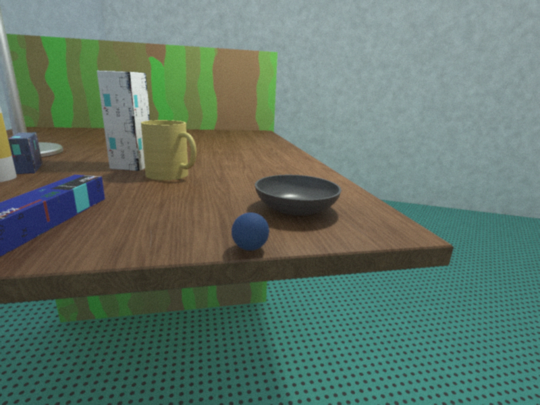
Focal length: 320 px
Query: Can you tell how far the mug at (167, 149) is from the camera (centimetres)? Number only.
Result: 59.7
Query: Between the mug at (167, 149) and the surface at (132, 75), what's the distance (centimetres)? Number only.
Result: 16.2
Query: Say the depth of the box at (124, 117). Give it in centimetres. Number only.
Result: 63.5
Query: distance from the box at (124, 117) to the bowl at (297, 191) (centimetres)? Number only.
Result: 37.8
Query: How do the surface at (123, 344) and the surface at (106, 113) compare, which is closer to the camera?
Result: surface at (106, 113)
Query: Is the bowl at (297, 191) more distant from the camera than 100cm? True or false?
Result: false
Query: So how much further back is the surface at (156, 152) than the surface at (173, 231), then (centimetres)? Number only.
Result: 19.0
